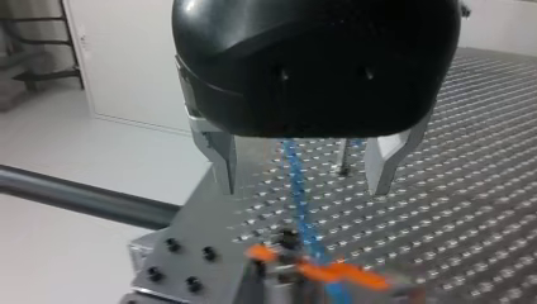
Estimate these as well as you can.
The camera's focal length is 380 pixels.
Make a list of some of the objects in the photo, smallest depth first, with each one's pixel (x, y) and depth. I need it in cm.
1. blue rope: [308, 234]; 32.6 cm
2. black metal pipe: [52, 191]; 40.1 cm
3. metal post: [341, 167]; 40.5 cm
4. black metal pipe: [6, 25]; 171.6 cm
5. black metal pipe: [63, 13]; 174.8 cm
6. black metal pipe: [36, 19]; 177.0 cm
7. black metal pipe: [27, 76]; 184.7 cm
8. black metal rack: [29, 77]; 185.4 cm

